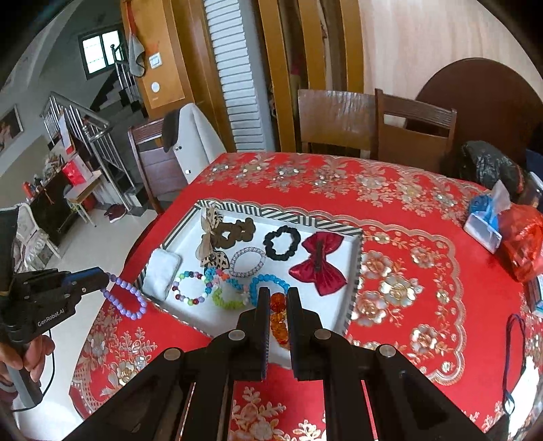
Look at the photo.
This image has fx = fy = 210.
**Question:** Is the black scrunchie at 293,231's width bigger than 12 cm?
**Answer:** Nope.

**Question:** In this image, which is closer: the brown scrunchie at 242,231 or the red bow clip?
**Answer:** red bow clip

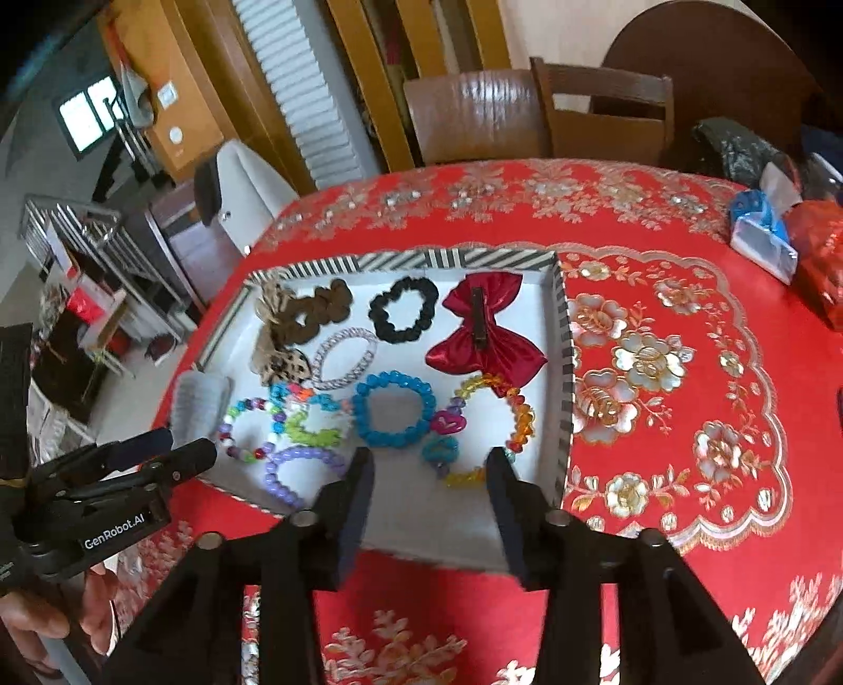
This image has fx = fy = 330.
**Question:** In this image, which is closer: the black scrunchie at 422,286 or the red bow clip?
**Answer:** red bow clip

